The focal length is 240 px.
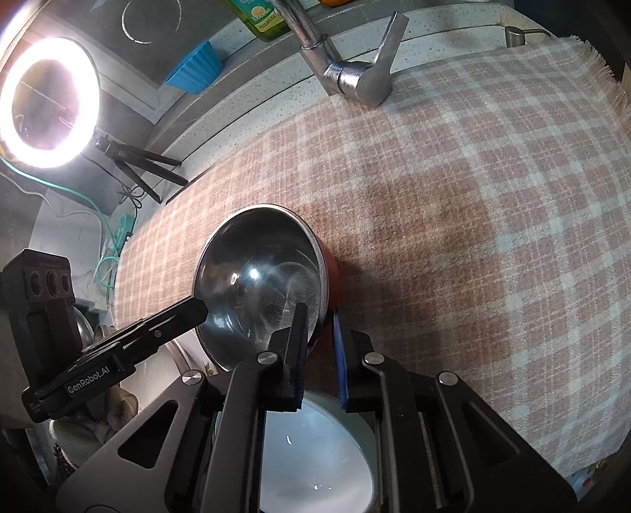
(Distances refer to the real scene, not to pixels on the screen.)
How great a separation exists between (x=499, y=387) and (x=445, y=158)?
0.548ft

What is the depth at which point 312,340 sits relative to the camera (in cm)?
11.4

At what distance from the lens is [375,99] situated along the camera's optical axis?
193 mm

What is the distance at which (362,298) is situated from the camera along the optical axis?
0.16m

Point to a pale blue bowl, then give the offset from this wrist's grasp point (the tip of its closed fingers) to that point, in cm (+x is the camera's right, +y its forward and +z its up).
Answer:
(315, 453), offset (-0.2, 0.1, -11.1)

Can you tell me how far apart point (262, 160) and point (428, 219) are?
0.19 m

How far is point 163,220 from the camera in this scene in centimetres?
34.8

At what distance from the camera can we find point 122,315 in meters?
0.36

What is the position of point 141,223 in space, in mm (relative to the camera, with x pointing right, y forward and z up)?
(-435, 490, 65)

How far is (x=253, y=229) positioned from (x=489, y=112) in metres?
0.22

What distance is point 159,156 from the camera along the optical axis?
1.315 feet

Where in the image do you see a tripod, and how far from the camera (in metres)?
(138, 158), 0.329 metres

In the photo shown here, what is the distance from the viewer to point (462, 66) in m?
0.17

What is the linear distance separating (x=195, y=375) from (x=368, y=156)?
19.2 centimetres

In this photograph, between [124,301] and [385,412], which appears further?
[124,301]

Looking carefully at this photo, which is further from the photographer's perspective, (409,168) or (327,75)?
(327,75)

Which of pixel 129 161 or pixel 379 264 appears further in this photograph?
pixel 129 161

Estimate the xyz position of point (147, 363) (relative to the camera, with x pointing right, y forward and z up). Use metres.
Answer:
(-0.203, 0.217, -0.137)

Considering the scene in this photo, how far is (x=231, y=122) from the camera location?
1.294ft
